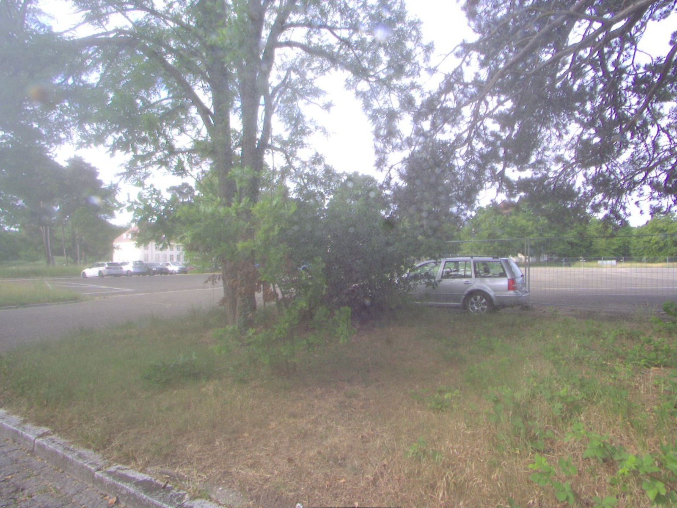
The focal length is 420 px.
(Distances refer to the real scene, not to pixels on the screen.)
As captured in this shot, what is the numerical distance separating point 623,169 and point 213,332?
34.2ft

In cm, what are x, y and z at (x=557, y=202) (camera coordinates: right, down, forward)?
(568, -127, 1058)

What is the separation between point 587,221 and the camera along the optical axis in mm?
10450

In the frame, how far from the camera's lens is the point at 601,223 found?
10.2 m

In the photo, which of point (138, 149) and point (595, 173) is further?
point (595, 173)

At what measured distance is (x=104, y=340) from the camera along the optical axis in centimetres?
677

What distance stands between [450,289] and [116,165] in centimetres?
761

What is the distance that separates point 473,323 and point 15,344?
8515 millimetres

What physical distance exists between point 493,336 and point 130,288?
2072 cm

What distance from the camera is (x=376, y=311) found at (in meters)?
8.41

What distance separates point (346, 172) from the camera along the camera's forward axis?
1075 centimetres

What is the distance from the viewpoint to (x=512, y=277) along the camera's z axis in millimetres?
9579

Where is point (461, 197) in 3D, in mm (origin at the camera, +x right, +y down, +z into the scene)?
(2557, -1130, 8560)

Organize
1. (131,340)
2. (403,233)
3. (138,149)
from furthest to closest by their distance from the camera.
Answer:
(403,233)
(131,340)
(138,149)

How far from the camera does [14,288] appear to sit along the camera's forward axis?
16.0 m

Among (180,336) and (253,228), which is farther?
(180,336)

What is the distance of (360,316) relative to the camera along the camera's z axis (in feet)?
27.6

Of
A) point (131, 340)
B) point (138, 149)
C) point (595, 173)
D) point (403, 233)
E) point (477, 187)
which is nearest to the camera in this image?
point (138, 149)

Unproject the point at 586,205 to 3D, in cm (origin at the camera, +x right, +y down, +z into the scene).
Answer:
(609, -114, 999)

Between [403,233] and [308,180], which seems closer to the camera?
[403,233]

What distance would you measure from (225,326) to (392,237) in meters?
3.76

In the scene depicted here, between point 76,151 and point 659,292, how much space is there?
69.0ft

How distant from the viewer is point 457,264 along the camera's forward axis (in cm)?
1144
